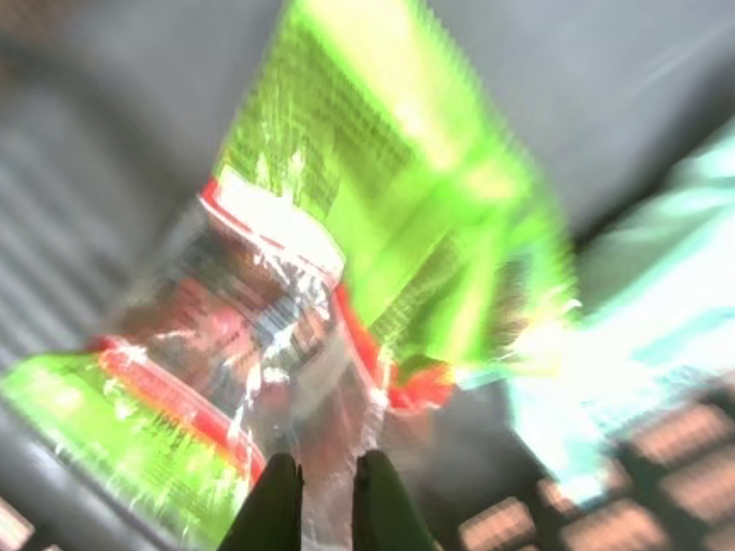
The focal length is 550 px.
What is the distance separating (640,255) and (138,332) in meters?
0.177

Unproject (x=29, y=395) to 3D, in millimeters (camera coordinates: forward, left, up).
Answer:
(213, 138, -49)

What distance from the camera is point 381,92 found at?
171 mm

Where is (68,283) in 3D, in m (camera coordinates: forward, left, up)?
(0.205, 0.116, -0.003)

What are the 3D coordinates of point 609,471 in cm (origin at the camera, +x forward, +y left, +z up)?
(19.7, -8.3, -6.8)

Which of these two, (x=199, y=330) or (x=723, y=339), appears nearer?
(x=723, y=339)

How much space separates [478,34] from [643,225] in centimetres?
8.0

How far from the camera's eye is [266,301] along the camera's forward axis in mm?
201

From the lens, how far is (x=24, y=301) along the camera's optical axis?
207 mm

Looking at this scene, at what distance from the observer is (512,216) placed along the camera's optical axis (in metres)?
0.180

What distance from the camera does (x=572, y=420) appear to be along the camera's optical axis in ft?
0.618

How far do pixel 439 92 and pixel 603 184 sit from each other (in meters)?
0.067

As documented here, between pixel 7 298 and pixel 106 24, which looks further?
pixel 7 298

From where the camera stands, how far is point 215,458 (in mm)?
203

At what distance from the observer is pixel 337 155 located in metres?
0.184

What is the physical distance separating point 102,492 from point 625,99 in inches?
10.13

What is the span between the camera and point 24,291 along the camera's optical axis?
0.674 ft

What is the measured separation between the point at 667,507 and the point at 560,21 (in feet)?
0.511

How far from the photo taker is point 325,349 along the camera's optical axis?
198 mm

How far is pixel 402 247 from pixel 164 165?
8.9 cm

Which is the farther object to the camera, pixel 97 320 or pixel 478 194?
pixel 97 320
